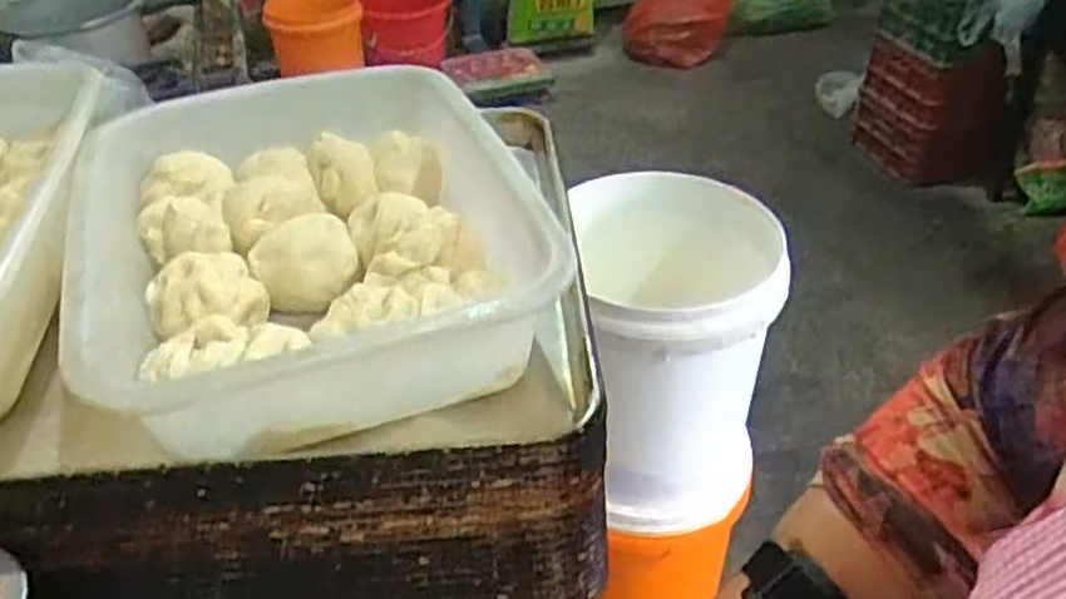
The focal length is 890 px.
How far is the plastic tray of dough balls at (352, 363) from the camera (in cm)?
58.0
